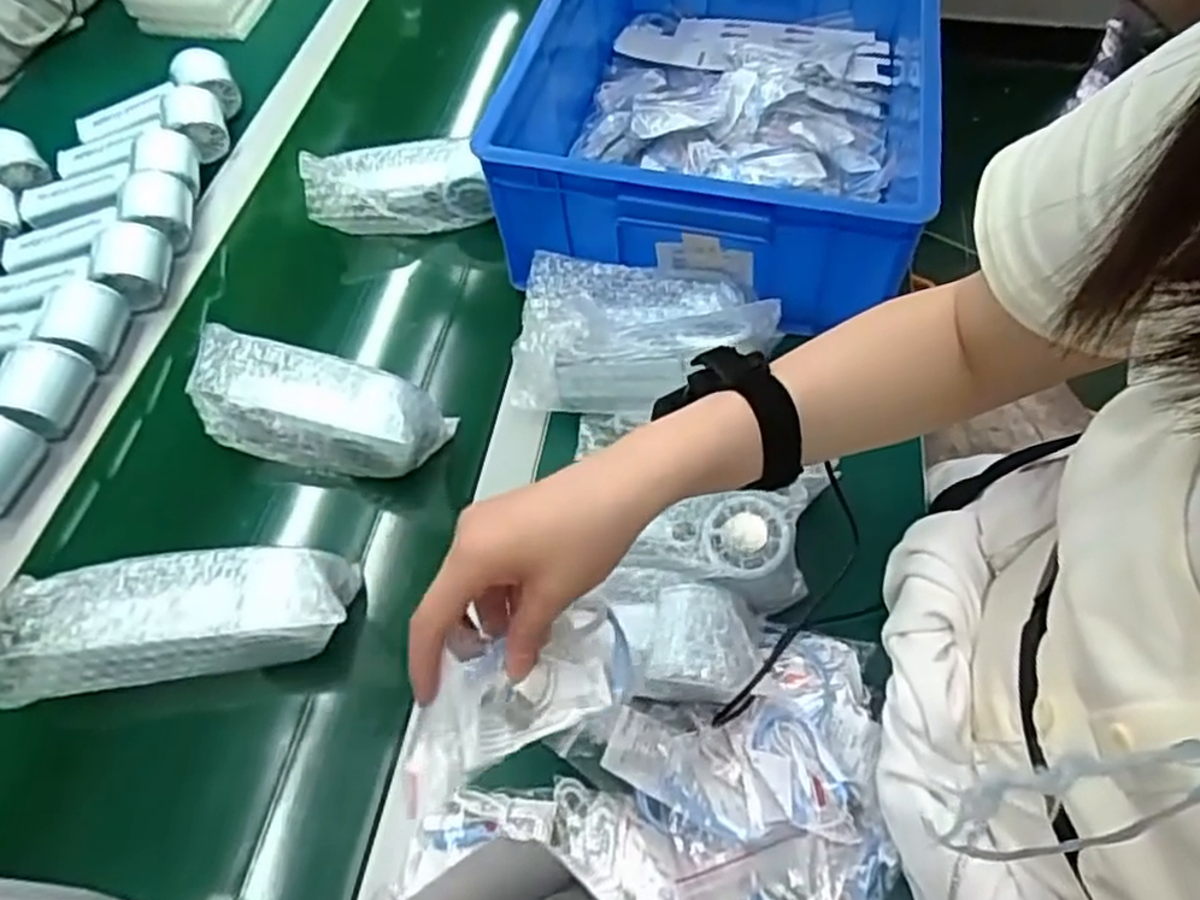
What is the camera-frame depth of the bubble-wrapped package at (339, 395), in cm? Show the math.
Edges: (191, 367), (447, 443)
True size across the line of sight ~ 20.3 cm
Size in pixels = sqrt((447 - 191)**2 + (443 - 367)**2) = 267 px
Focal length ~ 820 px
Depth = focal length * true size / size in pixels = 820 * 20.3 / 267 = 62.3 cm
